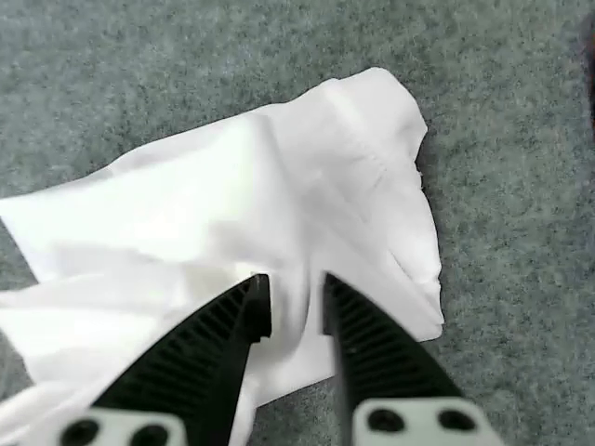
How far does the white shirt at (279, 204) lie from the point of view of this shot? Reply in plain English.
Its depth is about 17.6 centimetres.
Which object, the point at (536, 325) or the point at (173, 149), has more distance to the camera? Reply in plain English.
The more distant is the point at (536, 325).
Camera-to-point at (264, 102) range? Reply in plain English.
That's 20.7 centimetres.
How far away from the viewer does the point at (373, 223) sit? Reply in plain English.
19.5 centimetres, roughly.
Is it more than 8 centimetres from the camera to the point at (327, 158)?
Yep.
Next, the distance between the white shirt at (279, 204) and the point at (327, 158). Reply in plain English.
Straight line: 3.4 centimetres.
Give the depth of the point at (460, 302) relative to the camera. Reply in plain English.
The point at (460, 302) sits about 21.4 centimetres away.
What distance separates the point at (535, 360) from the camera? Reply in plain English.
Roughly 21.7 centimetres.
